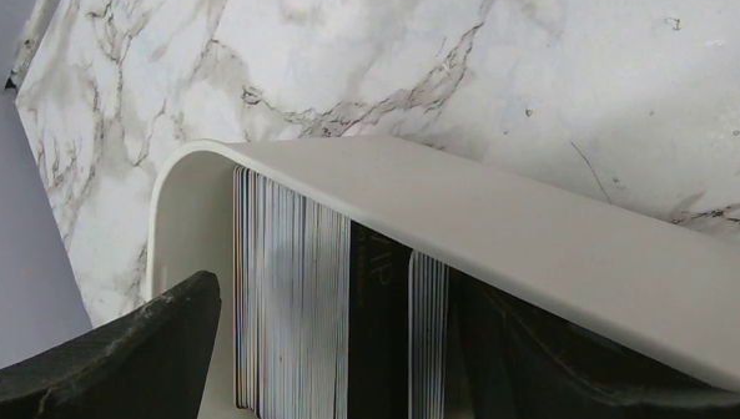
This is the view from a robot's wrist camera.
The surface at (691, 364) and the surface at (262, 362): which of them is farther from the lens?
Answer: surface at (262, 362)
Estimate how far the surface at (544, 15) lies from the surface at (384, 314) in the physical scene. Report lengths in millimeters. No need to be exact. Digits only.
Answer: 98
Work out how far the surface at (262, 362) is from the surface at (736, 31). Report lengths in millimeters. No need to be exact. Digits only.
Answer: 153
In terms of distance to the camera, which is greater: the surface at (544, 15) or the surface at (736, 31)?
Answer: surface at (544, 15)
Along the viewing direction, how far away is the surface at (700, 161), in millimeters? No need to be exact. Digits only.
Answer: 138
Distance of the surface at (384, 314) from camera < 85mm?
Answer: Nope.
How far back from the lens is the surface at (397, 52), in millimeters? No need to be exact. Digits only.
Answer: 191
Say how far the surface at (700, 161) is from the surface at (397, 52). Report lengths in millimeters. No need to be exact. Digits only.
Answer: 102
